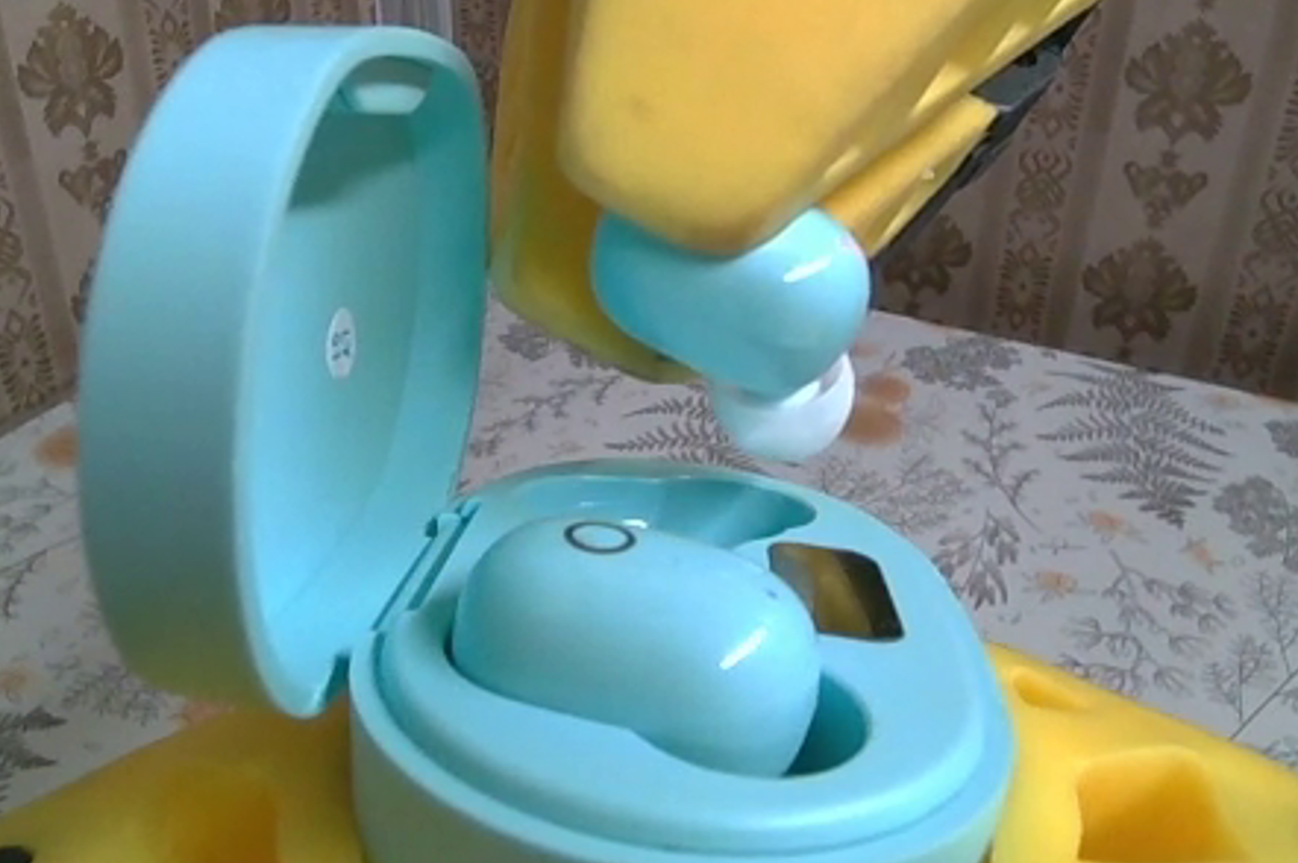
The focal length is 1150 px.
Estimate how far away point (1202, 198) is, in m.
0.685
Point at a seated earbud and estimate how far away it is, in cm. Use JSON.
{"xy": [659, 635], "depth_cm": 5.7}
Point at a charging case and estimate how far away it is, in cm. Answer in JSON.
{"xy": [248, 532], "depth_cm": 5.1}
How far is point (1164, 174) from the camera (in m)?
0.690
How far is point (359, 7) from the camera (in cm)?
83.8
